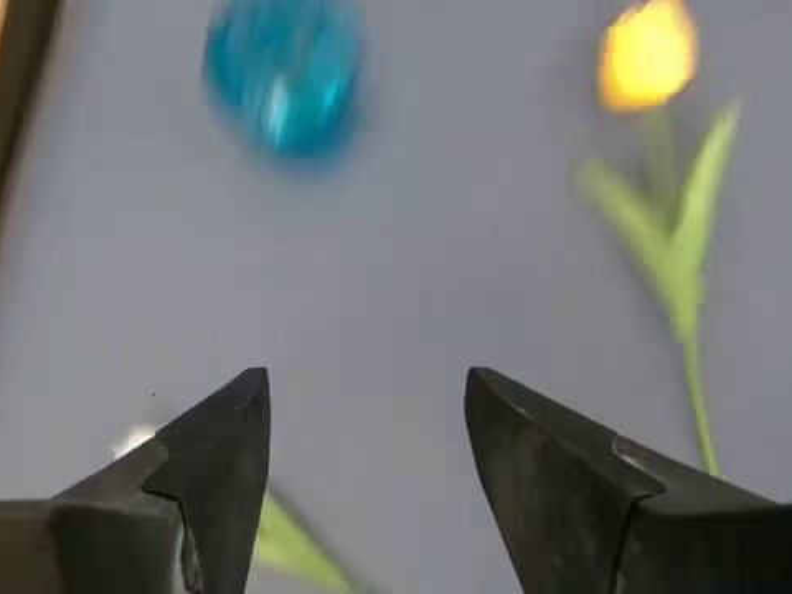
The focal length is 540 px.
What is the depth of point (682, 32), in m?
0.259
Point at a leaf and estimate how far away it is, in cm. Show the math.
Pixel: (700, 197)
Edges: (684, 268), (721, 110)
Size in pixels = sqrt((721 - 684)^2 + (268 - 110)^2) = 162 px
Real size: about 8.5 cm
Distance from the camera = focal length * real size / size in pixels = 540 * 8.5 / 162 = 28.3 cm
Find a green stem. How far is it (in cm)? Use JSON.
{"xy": [693, 370], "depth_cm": 28.8}
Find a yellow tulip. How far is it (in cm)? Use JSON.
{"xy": [649, 50], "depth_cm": 25.8}
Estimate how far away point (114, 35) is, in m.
0.302
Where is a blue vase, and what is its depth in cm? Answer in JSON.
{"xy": [286, 66], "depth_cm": 23.1}
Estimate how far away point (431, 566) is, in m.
0.306
